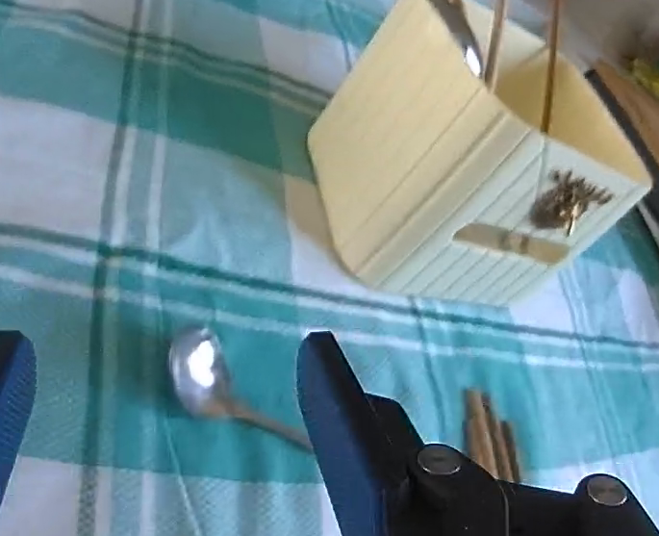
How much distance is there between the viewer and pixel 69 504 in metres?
0.179

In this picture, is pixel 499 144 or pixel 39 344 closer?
pixel 39 344

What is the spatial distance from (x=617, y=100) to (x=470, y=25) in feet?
1.520

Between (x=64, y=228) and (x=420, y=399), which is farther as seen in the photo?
(x=420, y=399)

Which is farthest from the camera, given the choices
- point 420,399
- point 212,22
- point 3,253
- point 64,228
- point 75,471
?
point 212,22

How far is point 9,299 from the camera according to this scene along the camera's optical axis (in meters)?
0.205

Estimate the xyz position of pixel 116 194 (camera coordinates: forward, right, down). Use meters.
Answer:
(0.264, -0.099, -0.034)

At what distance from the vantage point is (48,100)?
0.889ft

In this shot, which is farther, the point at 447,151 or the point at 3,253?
the point at 447,151

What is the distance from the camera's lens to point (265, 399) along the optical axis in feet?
0.814

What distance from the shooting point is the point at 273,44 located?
42.1cm

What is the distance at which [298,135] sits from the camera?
1.214 ft

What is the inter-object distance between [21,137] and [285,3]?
0.301 metres

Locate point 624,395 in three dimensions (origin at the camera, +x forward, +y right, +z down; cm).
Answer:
(42.3, 23.8, 10.3)

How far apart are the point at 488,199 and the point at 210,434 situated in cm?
16.5

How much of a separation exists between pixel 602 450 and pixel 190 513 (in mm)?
296

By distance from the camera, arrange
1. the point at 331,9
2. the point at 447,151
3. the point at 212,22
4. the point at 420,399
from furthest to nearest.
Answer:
the point at 331,9
the point at 212,22
the point at 420,399
the point at 447,151

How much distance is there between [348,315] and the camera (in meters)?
0.304

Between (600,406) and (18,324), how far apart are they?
380mm

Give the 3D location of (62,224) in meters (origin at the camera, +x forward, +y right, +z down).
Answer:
(0.237, -0.115, -0.018)

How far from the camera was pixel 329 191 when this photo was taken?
340 millimetres

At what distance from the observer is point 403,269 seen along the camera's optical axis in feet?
1.036

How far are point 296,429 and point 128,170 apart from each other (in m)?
0.146
